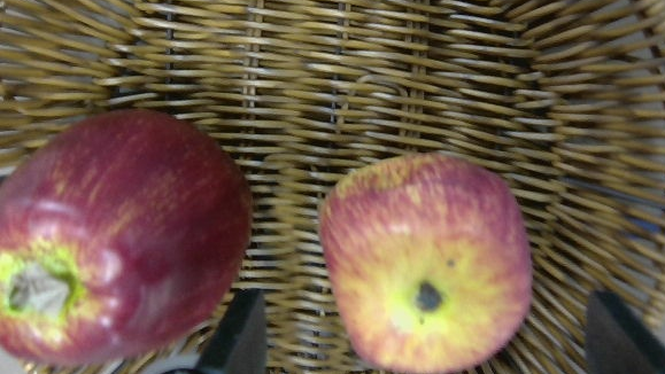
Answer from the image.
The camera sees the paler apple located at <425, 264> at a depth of 6 in.
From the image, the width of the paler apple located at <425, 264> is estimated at 2 in.
